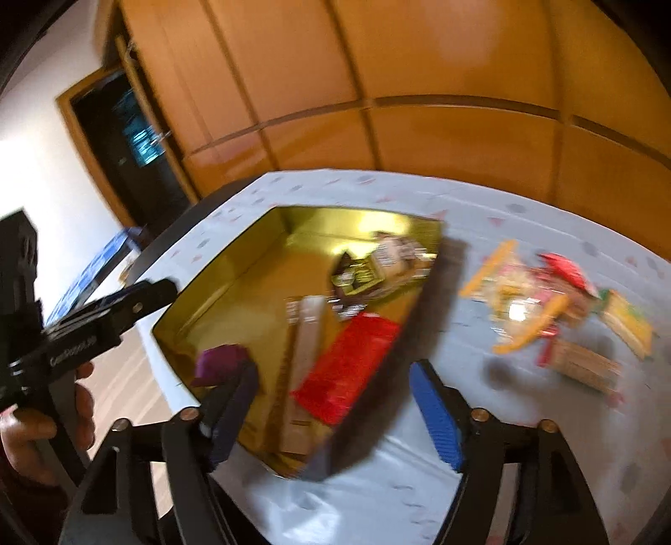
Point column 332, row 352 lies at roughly 22.1 cm from the camera.
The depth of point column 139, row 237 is 188.3 cm.
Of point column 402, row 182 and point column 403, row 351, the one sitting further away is point column 402, row 182.
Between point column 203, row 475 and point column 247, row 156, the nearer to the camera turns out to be point column 203, row 475.
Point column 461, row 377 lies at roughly 18.8 cm from the camera.
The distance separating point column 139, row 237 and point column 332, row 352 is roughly 253.7 cm.
